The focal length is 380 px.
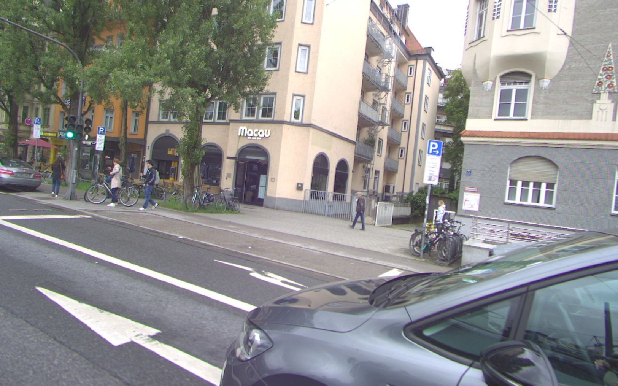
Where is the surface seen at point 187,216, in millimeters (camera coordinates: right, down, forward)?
(-4401, 821, 13422)

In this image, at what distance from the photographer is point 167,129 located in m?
29.2

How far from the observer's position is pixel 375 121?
31768 millimetres

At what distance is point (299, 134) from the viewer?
23036 mm

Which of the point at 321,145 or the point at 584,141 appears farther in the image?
the point at 321,145

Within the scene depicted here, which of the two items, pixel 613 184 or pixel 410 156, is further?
pixel 410 156

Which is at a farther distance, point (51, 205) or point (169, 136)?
point (169, 136)

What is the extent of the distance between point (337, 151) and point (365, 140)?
7921mm

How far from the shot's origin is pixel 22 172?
1563 centimetres

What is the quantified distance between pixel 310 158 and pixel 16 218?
53.1 ft

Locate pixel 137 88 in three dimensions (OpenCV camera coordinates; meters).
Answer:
(-6.08, -3.55, 13.03)

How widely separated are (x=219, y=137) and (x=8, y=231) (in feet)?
64.3

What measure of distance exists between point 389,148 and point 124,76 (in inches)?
1328

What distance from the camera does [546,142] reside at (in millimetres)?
16812

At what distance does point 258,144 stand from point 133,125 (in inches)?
577

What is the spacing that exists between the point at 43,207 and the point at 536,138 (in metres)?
19.5

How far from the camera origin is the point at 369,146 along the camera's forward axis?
31.3 m

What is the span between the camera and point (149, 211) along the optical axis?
1328cm

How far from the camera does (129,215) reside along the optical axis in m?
12.0

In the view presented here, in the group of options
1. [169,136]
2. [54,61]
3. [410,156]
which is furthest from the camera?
[410,156]

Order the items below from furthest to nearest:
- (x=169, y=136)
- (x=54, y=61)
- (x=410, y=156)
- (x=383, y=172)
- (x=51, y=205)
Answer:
(x=410, y=156) → (x=383, y=172) → (x=169, y=136) → (x=54, y=61) → (x=51, y=205)

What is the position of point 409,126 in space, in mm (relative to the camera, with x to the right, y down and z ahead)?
(11137, -7108, 42034)

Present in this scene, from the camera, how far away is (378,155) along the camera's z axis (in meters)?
36.7
